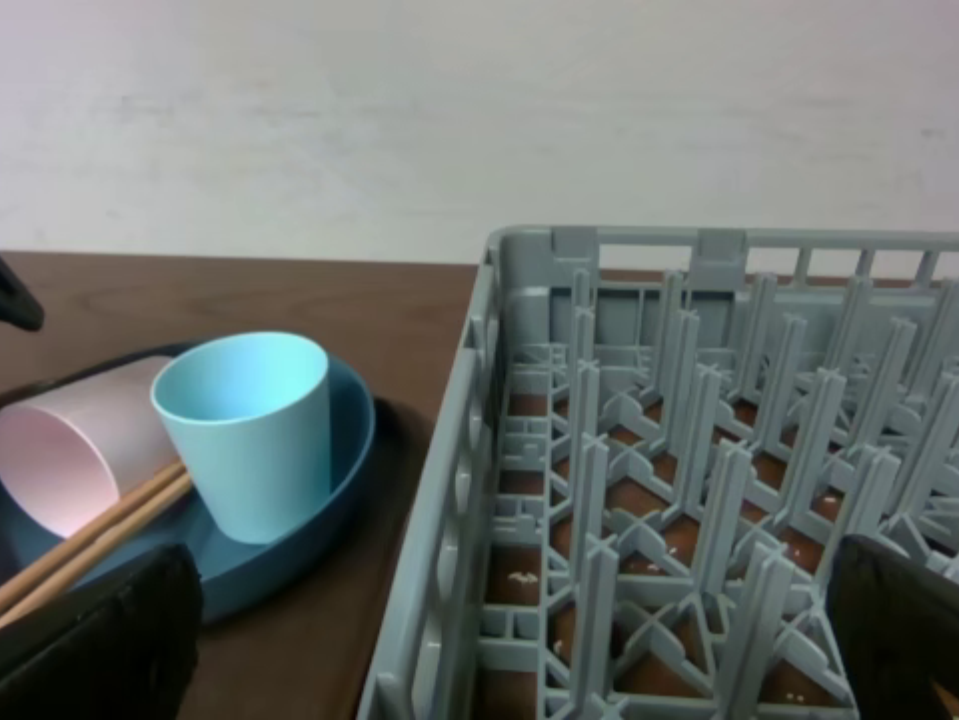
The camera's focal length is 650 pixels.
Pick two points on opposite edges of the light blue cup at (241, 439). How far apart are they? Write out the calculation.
Actual size ≈ 6.4 cm
Edge pixels: (188, 467), (329, 396)
Size in pixels = √((329 − 188)² + (467 − 396)²) = 158 px
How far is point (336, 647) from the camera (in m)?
0.27
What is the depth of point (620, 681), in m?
0.25
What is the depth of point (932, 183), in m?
0.54
